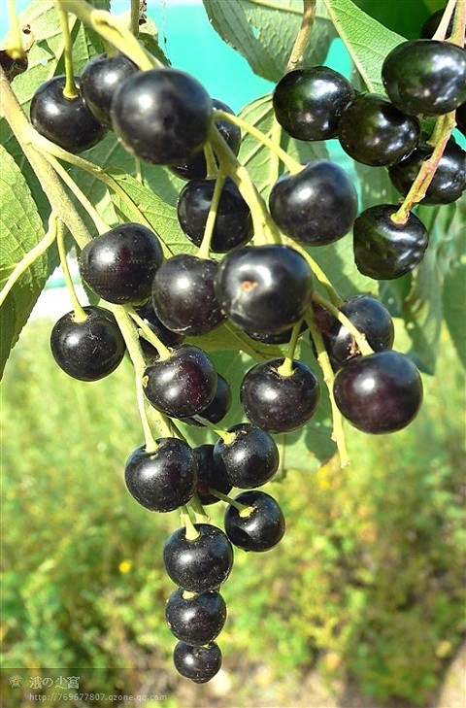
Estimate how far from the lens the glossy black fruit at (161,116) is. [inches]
4.3 inches

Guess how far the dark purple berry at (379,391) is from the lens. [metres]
0.116 metres

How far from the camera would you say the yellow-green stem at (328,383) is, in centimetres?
12.5 centimetres

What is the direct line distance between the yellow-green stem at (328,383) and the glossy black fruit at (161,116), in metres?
0.036 metres

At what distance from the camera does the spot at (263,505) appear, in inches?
6.1 inches

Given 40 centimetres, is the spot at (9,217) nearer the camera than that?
yes

